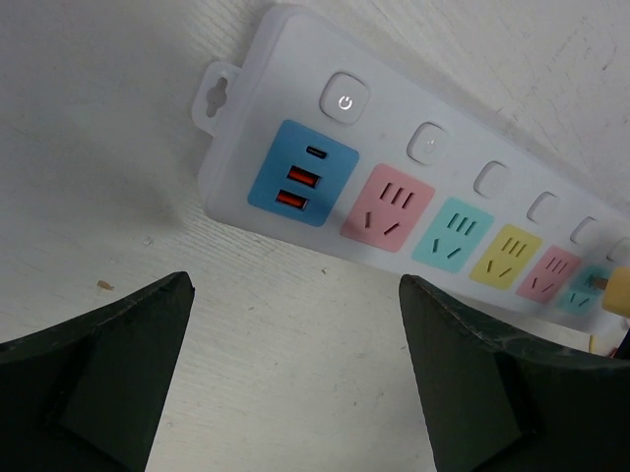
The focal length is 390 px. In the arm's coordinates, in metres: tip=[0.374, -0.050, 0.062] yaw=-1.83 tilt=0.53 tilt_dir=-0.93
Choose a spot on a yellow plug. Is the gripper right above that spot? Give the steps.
Yellow plug: pixel (615, 302)
Spot straight below the gripper: (265, 234)
Gap right in the image: about 0.180 m
Gap up in the image: about -0.044 m
Image right, in the arm's axes = (cos(yaw), sin(yaw)) = (cos(-1.83), sin(-1.83)) = (-0.256, -0.967)
Image up, in the arm's axes = (-sin(yaw), cos(yaw)) = (0.967, -0.256)
Move = gap right * image right + gap up * image up = 0.180 * (-0.256, -0.967) + (-0.044) * (0.967, -0.256) = (-0.089, -0.163) m
Target = tip + move = (0.374, -0.050) + (-0.089, -0.163) = (0.285, -0.213) m
Distance to move = sqrt((-0.089)^2 + (-0.163)^2) = 0.186 m
Lined up (within 0.02 m)? 0.186 >= 0.02, so no
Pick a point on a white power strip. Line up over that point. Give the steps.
White power strip: pixel (336, 157)
Spot straight below the gripper: (265, 234)
Gap right in the image: about 0.021 m
Gap up in the image: about 0.044 m
Image right, in the arm's axes = (cos(yaw), sin(yaw)) = (cos(-1.83), sin(-1.83)) = (-0.256, -0.967)
Image up, in the arm's axes = (-sin(yaw), cos(yaw)) = (0.967, -0.256)
Move = gap right * image right + gap up * image up = 0.021 * (-0.256, -0.967) + 0.044 * (0.967, -0.256) = (0.037, -0.032) m
Target = tip + move = (0.374, -0.050) + (0.037, -0.032) = (0.411, -0.082) m
Distance to move = sqrt(0.037^2 + (-0.032)^2) = 0.049 m
Lined up before moving (within 0.02 m)? 0.049 >= 0.02, so no
